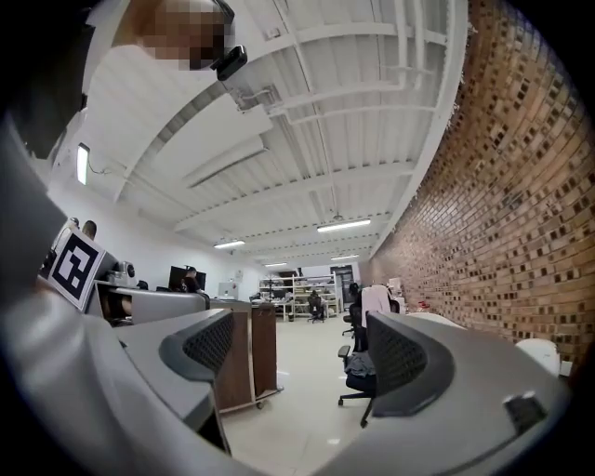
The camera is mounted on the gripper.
camera depth of the spot at pixel (298, 222): 3.74m
less depth (the spot at pixel (229, 363) vs the spot at pixel (262, 250)): the spot at pixel (229, 363)
the spot at pixel (380, 154) depth from viewpoint: 1.74m
